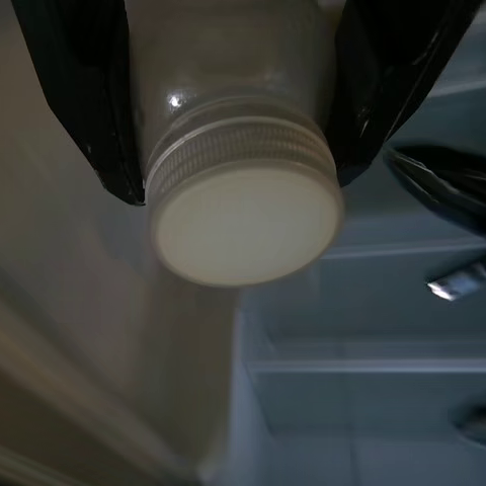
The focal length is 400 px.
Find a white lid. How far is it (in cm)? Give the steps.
Pixel: (245, 194)
Opposite edges: (152, 209), (340, 194)
Size in the image = sqrt((340 - 152)^2 + (209 - 194)^2) = 189 px
Physical size: about 3.2 cm
Depth = focal length * physical size / size in the image = 400 * 3.2 / 189 = 6.8 cm
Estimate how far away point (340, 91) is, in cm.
7.5
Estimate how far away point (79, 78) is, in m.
0.064
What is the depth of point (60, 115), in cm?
6.9
